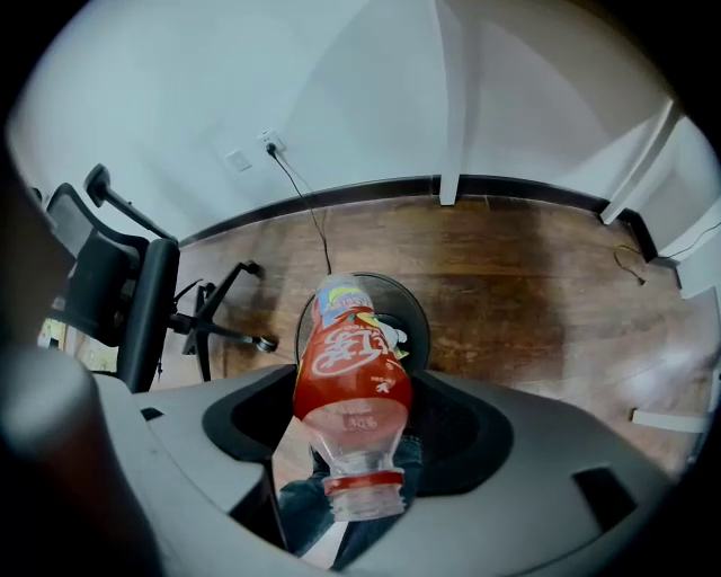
please estimate depth for the point at (401, 406)
[cm] Number only.
7.0
please estimate depth for the point at (225, 364)
[cm] Number only.
64.0
please estimate depth for the point at (284, 147)
[cm] Number only.
48.4
